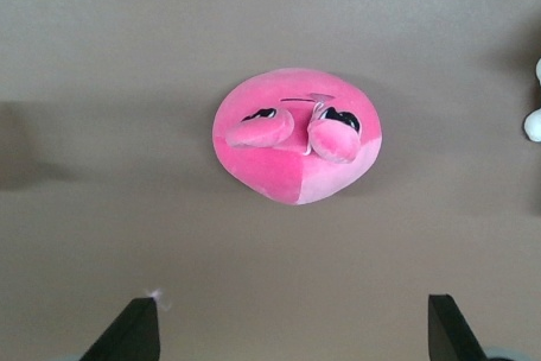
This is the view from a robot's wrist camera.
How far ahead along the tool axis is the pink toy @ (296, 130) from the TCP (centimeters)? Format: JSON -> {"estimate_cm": 27.0}
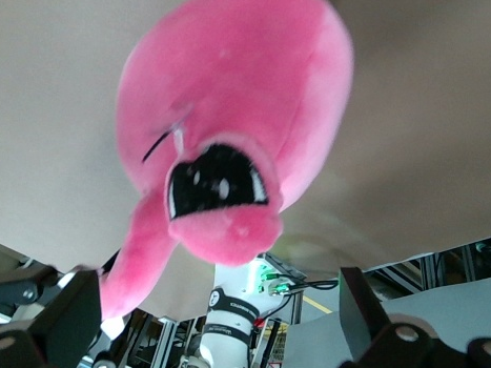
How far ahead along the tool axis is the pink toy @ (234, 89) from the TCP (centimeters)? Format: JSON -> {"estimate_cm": 8.4}
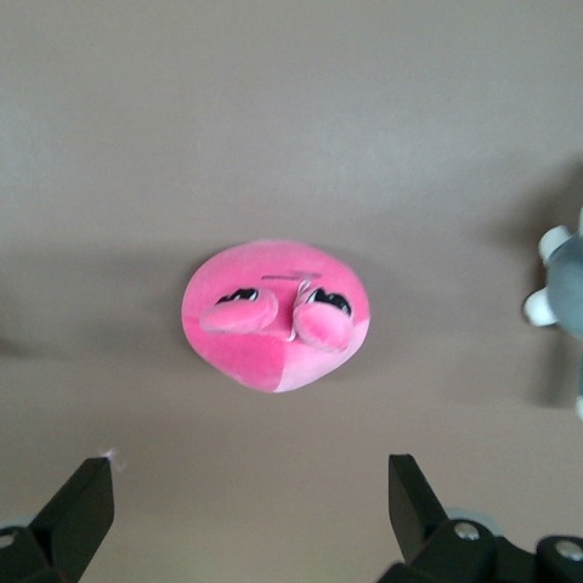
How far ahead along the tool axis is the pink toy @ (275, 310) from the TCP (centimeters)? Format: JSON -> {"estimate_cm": 20.6}
